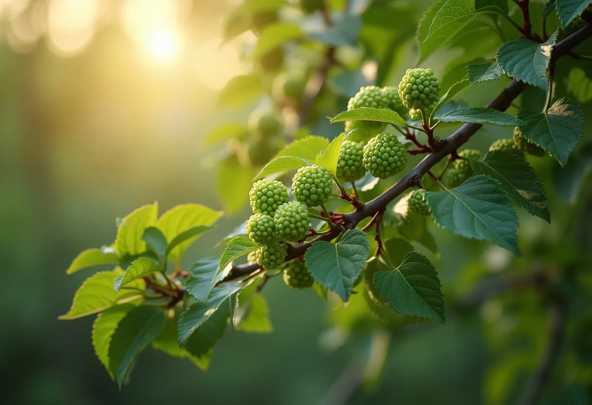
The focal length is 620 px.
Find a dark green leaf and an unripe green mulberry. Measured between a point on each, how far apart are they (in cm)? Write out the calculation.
Dark green leaf: at (339, 262), depth ≈ 20.0 cm
Unripe green mulberry: at (384, 156), depth ≈ 22.1 cm
Gap across the image ≈ 4.0 cm
Depth gap = 22.1 - 20.0 = 2.1 cm
Total distance = √(gap across the image² + depth gap²) = √(4.0² + 2.1²) = 4.5 cm
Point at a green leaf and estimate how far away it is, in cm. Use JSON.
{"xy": [477, 211], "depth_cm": 20.0}
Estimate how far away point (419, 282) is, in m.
0.221
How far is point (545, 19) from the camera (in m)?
0.254
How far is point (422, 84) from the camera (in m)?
0.217
